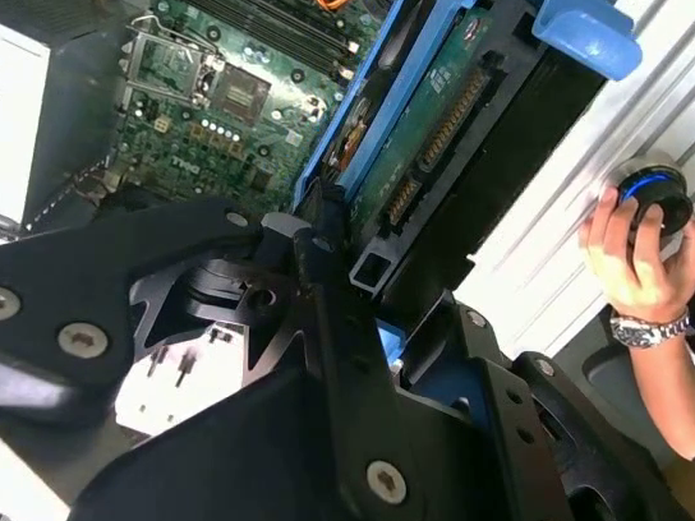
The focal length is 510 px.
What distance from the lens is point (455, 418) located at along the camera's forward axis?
90 mm

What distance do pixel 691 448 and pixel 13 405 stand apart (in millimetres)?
795

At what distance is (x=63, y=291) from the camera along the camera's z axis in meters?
0.071

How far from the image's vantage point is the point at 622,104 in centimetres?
44.9

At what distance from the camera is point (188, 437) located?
65 mm

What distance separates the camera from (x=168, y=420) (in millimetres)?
700

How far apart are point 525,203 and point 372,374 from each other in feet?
1.519

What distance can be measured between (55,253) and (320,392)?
46 millimetres

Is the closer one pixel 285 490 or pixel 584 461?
pixel 285 490

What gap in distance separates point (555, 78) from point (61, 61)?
30.9cm

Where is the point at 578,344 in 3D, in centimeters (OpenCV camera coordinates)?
(30.5, 11.1, 67.4)

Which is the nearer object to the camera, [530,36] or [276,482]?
[276,482]

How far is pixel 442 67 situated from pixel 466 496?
92 millimetres

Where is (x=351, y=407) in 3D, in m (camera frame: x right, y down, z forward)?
(0.001, 0.021, 0.072)

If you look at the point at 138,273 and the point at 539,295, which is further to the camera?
the point at 539,295

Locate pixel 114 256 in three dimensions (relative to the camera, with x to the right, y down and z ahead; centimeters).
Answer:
(-3.9, -0.1, 8.3)

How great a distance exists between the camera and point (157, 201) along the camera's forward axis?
1.405 feet

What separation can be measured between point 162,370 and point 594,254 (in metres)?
0.505

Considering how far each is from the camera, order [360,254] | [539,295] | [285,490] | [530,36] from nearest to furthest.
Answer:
[285,490] < [530,36] < [360,254] < [539,295]

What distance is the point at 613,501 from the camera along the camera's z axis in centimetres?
9.2

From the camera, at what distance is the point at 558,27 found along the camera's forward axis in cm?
9.0

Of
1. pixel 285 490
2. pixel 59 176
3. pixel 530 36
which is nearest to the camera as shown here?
pixel 285 490

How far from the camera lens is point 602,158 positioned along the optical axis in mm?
478
